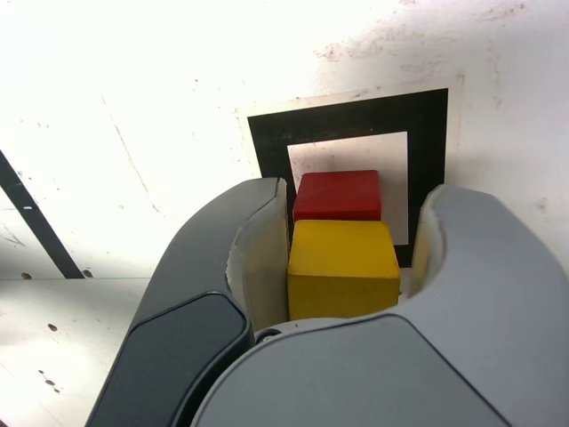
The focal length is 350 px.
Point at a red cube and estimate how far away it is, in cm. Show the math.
Location: (337, 195)
Edges: (297, 195), (380, 195)
Size in the image = 380 - 297 = 83 px
Actual size: about 3.9 cm
Depth = focal length * actual size / size in the image = 350 * 3.9 / 83 = 16.4 cm
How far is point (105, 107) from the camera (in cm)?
19.3
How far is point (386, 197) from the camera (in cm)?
19.2
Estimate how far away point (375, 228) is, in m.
0.14
